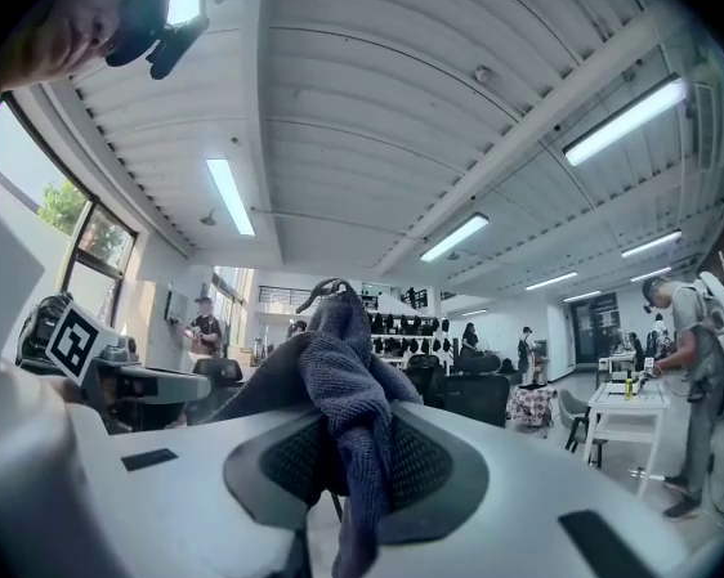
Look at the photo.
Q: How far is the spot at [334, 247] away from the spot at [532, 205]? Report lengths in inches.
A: 121.0
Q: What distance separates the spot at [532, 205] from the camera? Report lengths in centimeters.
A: 192.3
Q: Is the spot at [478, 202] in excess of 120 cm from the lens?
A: yes
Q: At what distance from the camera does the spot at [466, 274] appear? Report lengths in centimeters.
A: 408.8
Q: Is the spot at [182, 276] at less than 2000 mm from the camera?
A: no
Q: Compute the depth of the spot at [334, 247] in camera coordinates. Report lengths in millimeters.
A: 3397
